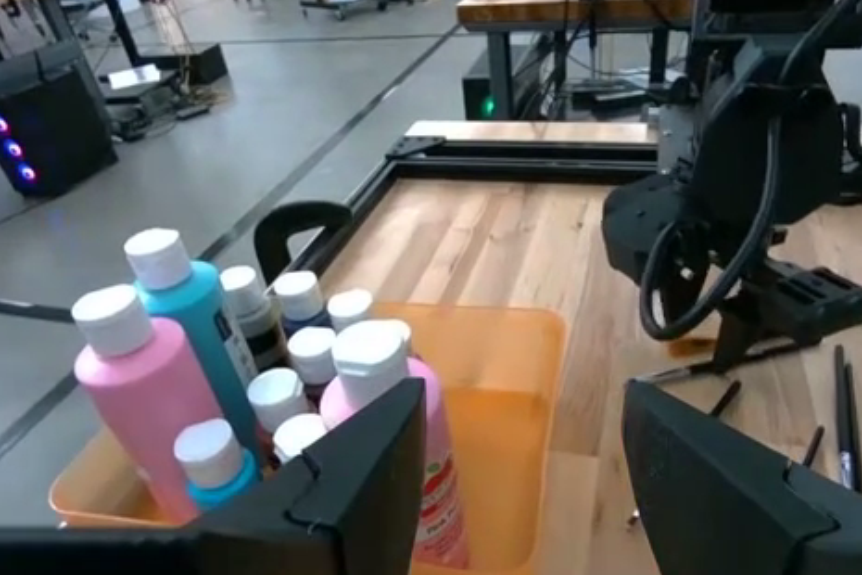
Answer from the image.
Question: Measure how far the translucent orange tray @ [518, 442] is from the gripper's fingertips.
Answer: Around 29.0 centimetres.

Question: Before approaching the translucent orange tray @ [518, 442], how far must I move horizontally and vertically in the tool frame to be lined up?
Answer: 1.7 centimetres right, then 15.6 centimetres down.

